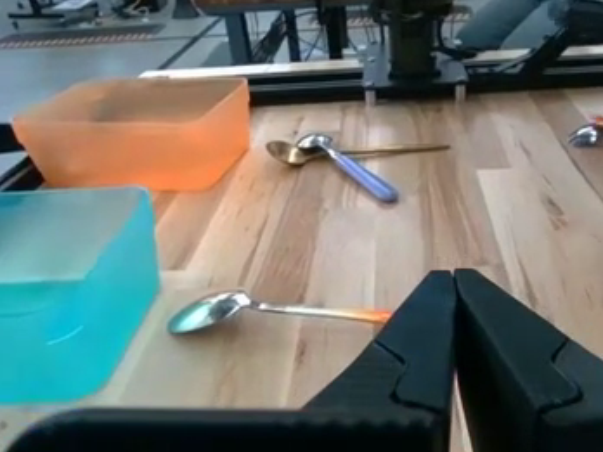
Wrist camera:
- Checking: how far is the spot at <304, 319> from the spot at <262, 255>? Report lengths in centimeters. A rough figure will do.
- 8 centimeters
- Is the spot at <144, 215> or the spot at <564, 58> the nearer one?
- the spot at <144, 215>
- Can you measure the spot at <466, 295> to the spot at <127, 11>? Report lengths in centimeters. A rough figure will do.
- 576 centimeters
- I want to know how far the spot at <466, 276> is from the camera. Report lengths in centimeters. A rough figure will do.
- 10 centimeters
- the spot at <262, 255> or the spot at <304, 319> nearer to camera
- the spot at <304, 319>
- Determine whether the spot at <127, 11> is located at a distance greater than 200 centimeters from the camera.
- yes
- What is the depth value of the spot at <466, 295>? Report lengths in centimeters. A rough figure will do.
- 9 centimeters
